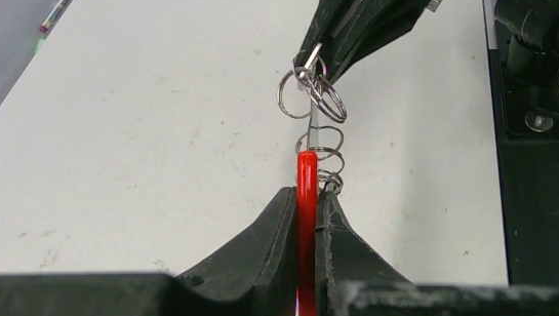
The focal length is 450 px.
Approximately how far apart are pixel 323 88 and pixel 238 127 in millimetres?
367

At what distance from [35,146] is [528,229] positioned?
2.069 feet

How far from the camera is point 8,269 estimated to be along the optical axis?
53.9cm

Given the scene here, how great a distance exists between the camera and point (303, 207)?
128mm

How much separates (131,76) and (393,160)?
412mm

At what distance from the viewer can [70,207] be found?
1.869 feet

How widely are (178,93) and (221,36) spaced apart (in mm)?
120

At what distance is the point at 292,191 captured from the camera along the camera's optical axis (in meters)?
0.14

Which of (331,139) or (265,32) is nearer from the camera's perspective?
(331,139)

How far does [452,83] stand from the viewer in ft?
1.78

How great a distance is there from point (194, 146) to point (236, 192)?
3.78 inches

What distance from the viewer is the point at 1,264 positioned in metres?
0.55

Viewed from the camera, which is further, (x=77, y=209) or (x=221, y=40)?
(x=221, y=40)

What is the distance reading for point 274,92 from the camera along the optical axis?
23.57 inches

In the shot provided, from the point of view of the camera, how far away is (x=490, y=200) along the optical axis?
0.45m

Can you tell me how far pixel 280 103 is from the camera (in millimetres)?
576

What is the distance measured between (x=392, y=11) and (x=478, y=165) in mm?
307

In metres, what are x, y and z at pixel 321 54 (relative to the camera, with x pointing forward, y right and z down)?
(0.220, 0.021, -0.051)

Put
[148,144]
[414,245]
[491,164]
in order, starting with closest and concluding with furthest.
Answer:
[414,245], [491,164], [148,144]

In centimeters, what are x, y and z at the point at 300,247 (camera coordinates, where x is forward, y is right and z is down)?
(12.5, 0.6, 2.5)

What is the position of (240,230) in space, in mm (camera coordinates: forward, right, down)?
(498, -41, 79)

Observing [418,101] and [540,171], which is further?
[418,101]

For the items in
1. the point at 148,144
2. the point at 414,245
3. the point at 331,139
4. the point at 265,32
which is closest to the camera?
the point at 414,245
